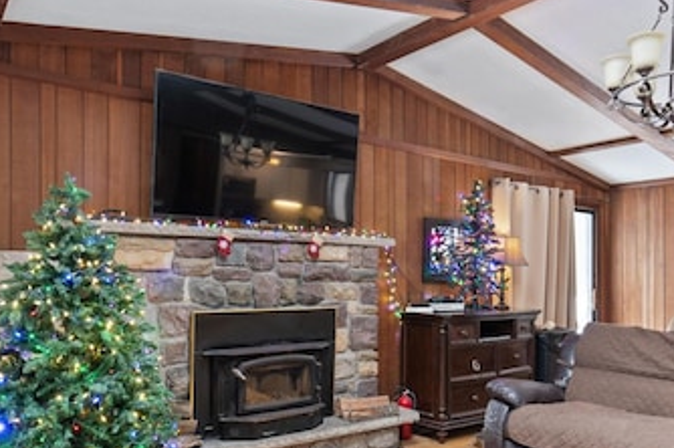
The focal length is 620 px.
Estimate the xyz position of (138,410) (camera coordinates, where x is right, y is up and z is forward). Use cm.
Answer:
(-84, -80, 265)

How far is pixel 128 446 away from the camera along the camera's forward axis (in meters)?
2.61

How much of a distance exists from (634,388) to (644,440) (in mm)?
702

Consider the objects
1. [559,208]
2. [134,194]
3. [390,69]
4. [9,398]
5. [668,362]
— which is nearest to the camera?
[9,398]

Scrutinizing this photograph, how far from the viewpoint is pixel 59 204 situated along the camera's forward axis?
2769 millimetres

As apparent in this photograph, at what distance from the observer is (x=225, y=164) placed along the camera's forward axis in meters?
4.05

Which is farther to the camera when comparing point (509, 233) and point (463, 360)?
point (509, 233)

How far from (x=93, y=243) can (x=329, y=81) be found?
270 centimetres

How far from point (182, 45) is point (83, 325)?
223 cm

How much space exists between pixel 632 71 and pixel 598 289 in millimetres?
4740

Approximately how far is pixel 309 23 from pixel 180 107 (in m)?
1.01

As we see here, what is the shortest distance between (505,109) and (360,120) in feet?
5.38

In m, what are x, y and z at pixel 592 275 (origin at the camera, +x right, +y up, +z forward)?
(3.01, -0.61, 7.17)

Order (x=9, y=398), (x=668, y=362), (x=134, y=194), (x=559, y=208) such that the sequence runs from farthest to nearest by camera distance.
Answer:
(x=559, y=208) > (x=134, y=194) > (x=668, y=362) > (x=9, y=398)

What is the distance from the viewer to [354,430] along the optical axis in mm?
4011

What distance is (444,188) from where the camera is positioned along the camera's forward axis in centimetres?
565

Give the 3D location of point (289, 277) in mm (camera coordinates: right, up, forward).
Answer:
(-315, -370, 4225)

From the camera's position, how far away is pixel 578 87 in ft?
16.2

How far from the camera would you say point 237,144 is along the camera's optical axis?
4.10 meters

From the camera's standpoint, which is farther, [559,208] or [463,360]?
[559,208]

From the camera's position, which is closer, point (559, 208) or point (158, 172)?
point (158, 172)

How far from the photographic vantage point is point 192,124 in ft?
12.9

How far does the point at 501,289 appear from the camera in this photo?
530 centimetres
